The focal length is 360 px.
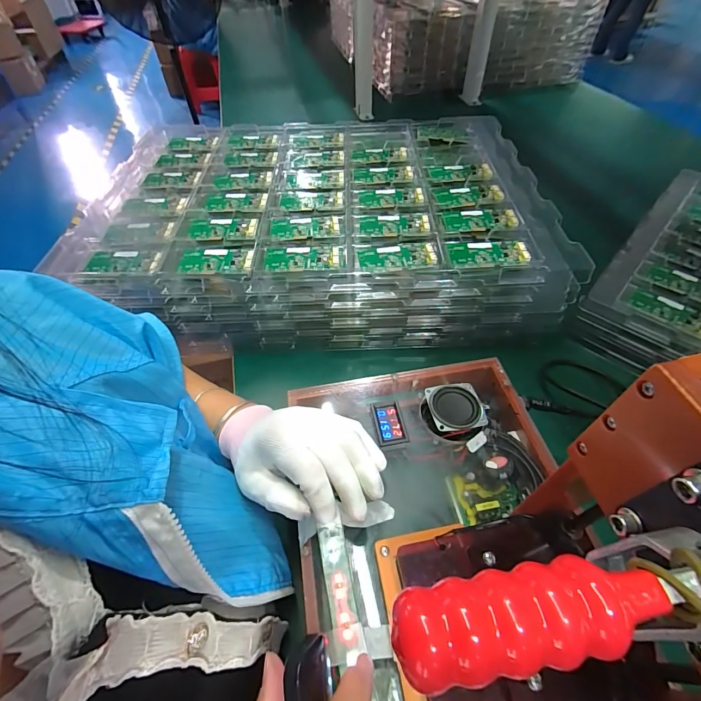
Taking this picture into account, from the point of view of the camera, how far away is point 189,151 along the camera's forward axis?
660mm

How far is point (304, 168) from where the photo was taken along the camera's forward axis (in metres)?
0.620

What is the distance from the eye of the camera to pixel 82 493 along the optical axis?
0.171 metres

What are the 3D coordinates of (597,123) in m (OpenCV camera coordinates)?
(0.729, -0.669, 1.069)

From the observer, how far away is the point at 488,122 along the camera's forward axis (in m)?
0.664

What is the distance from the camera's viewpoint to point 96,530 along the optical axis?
17.2cm

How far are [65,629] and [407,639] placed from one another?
0.506 ft

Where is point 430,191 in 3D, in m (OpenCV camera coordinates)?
(0.122, -0.242, 0.554)

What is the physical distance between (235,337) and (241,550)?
0.992 ft

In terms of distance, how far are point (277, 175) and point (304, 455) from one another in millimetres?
498

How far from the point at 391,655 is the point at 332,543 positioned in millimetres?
80

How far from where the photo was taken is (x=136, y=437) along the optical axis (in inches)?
8.06

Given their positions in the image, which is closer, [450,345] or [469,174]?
[450,345]

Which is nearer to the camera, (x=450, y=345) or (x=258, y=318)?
(x=258, y=318)

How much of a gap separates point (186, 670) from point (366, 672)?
99mm

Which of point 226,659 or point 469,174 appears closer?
point 226,659

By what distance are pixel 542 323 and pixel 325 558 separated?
15.58 inches

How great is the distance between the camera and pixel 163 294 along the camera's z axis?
17.43 inches

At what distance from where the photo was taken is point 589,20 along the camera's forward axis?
1074 mm

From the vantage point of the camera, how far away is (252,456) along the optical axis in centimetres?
28.2

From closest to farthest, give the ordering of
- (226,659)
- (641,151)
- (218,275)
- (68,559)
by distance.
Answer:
(68,559) → (226,659) → (218,275) → (641,151)

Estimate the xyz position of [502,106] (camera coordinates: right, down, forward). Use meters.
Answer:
(0.470, -0.754, 1.121)

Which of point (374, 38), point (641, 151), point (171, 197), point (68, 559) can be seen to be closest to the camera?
point (68, 559)
